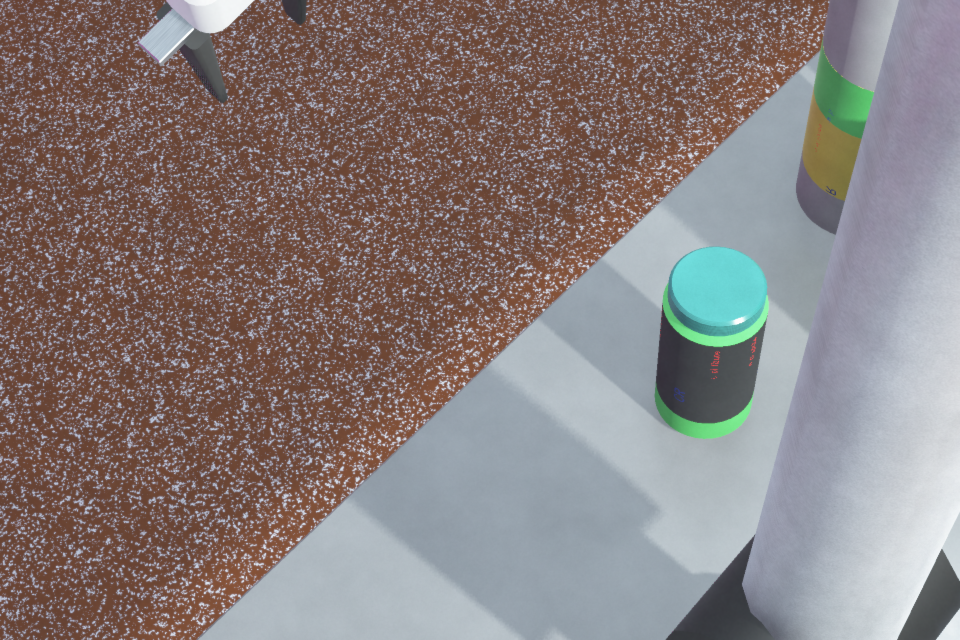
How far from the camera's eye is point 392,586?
1061 millimetres

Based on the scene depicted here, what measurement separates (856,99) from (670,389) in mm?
226

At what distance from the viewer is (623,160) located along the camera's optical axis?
8.070 feet

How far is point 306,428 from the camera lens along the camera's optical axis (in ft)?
7.291

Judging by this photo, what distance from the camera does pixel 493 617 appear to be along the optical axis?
104.6 centimetres

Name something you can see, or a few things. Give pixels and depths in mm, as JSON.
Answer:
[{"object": "jar", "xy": [710, 341], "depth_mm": 1013}]

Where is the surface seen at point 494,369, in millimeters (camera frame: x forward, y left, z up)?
(1150, -10, -34)

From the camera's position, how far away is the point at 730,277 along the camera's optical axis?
1.017m

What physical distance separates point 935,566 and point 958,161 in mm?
400

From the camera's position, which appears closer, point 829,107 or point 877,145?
point 877,145

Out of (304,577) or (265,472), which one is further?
(265,472)

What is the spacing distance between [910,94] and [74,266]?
2028mm

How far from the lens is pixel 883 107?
1.694ft

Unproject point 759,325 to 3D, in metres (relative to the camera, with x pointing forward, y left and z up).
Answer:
(1.019, -0.172, -0.003)

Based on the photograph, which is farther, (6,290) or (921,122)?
(6,290)

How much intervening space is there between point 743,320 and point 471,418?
219 millimetres

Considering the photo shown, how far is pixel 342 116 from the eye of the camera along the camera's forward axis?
2.532 m

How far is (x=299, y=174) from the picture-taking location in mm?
2471
